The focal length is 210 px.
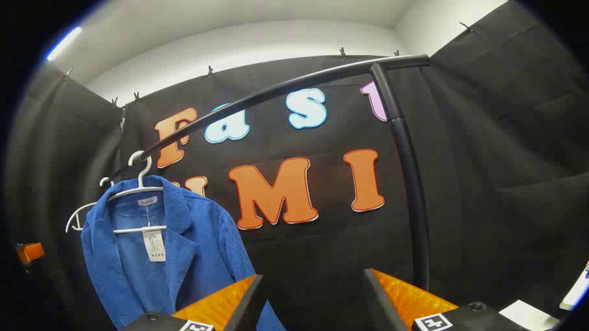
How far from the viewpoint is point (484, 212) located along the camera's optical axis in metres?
0.687

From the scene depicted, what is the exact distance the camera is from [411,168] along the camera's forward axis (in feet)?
0.541

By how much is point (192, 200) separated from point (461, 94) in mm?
1323

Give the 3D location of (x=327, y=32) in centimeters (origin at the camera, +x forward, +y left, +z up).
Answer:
(121.8, -22.0, 113.1)

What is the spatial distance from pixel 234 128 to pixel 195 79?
547 millimetres

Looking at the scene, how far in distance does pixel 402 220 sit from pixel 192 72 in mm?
1610

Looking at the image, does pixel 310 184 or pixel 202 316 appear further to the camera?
pixel 310 184

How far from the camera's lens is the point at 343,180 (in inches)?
35.76

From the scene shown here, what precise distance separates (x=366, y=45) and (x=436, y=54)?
0.492m

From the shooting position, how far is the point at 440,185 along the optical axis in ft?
2.861

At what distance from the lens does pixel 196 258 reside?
355 millimetres

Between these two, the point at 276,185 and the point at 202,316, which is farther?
the point at 276,185

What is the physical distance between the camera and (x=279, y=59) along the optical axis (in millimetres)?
1110

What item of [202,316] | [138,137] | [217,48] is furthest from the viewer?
[217,48]

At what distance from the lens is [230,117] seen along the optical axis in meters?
1.006

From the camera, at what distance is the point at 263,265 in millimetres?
847

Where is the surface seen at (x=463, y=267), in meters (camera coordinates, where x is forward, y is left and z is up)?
(0.751, -0.977, -0.640)

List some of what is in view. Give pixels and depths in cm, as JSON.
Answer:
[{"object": "jacket", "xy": [164, 258], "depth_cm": 35.1}]
